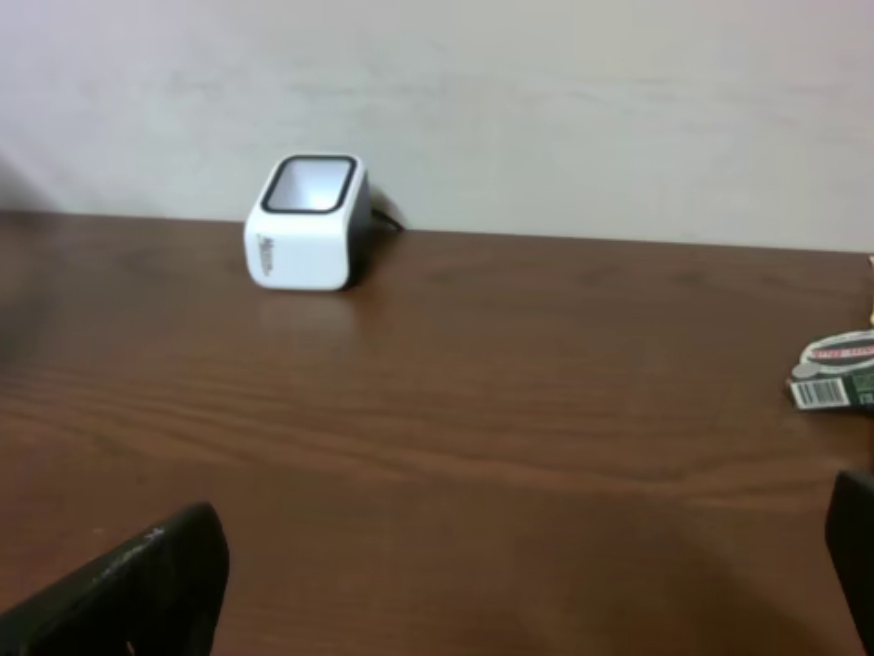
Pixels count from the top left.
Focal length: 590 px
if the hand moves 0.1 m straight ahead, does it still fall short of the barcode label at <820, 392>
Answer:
yes
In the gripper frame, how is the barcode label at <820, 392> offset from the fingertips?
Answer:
0.189 m to the right, 0.116 m down, 0.241 m forward
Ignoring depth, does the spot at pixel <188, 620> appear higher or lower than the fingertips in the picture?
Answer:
lower
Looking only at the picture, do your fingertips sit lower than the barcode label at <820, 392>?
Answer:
yes
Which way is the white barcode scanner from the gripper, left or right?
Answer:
left
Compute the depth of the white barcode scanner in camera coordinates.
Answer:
0.474 m
